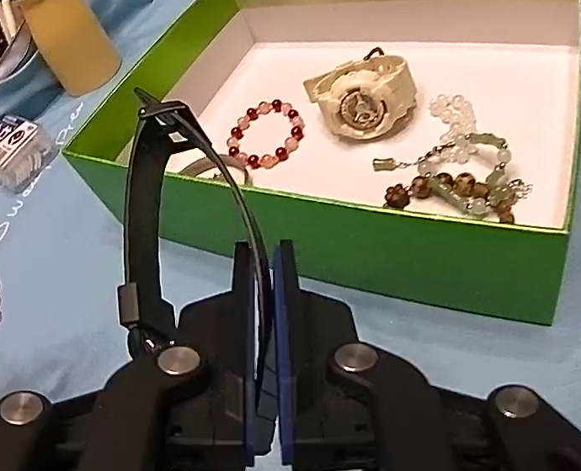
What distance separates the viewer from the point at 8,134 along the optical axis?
1.379 feet

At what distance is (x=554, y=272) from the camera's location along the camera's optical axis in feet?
0.575

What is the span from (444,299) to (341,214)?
6.8 cm

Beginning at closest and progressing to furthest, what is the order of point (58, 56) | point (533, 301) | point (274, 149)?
point (533, 301), point (274, 149), point (58, 56)

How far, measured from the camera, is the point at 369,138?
1.035ft

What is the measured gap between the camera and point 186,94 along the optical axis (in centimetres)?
37.0

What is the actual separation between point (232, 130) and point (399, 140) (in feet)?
0.389

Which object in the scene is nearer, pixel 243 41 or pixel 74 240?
pixel 74 240

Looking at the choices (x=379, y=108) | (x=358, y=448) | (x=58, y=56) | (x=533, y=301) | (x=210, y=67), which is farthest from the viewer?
(x=58, y=56)

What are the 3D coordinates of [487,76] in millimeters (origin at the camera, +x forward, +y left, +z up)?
(311, -130, 99)

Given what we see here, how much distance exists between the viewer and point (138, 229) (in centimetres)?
13.2

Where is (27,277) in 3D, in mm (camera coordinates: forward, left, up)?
(342, 188, -38)

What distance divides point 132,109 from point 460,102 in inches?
8.43

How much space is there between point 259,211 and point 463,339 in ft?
0.358

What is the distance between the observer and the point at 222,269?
0.964 feet

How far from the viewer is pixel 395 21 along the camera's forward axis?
345 millimetres

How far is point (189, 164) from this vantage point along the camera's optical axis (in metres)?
0.358

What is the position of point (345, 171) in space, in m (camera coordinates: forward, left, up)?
(0.306, -0.033, 0.037)

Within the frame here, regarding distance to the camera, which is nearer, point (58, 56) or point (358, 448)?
point (358, 448)

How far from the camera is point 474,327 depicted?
22.5 cm

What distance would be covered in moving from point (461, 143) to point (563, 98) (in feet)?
0.250

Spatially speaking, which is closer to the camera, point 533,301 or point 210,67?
point 533,301

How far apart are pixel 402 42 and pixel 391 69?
5.2cm
